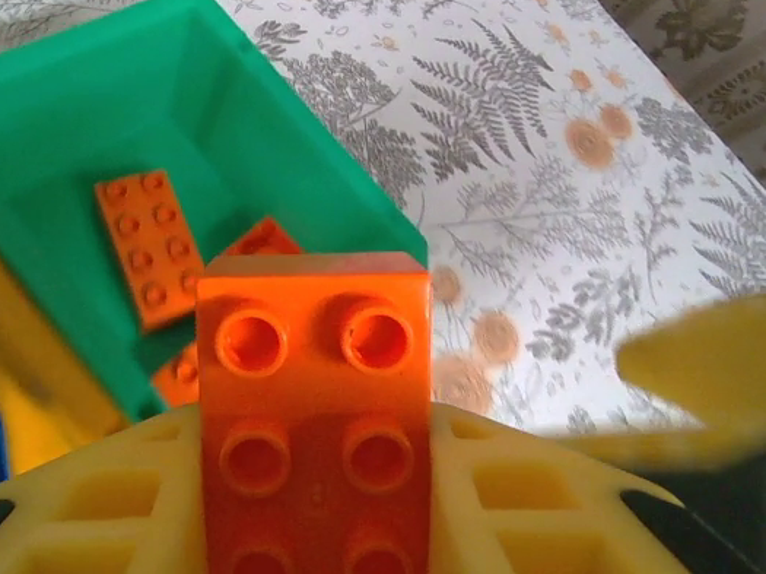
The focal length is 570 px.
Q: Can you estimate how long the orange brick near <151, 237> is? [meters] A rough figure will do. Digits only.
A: 0.06
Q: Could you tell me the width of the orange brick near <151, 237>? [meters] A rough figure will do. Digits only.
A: 0.03
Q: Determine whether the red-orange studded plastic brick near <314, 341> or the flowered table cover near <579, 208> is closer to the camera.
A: red-orange studded plastic brick
